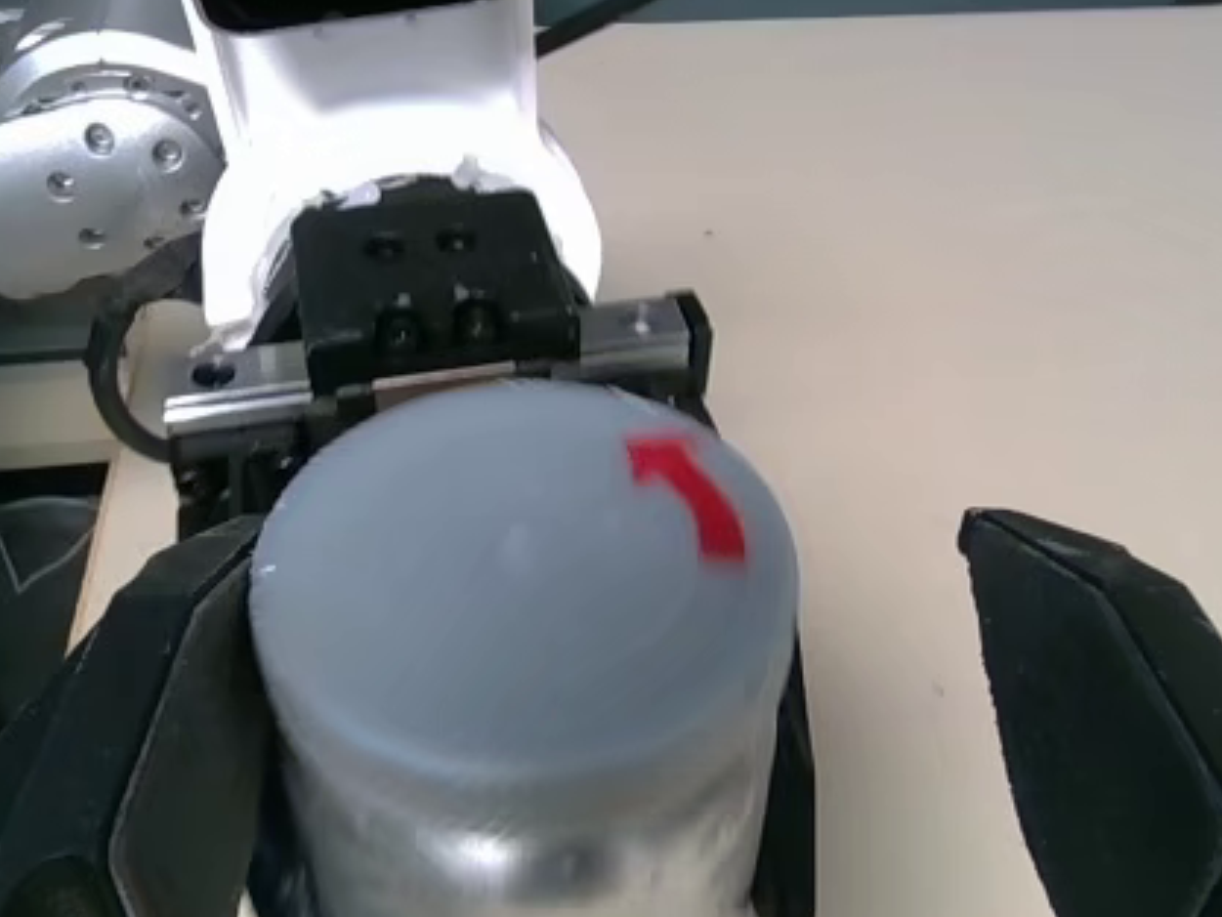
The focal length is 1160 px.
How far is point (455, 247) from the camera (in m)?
0.177
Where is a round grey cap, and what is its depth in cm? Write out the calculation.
Location: (528, 587)
Opposite edges: (250, 602), (795, 602)
Apparent size = 795 - 250 = 545 px
Physical size: about 5.3 cm
Distance = focal length * physical size / apparent size = 1160 * 5.3 / 545 = 11.3 cm
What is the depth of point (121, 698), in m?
0.090
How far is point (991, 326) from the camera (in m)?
0.450
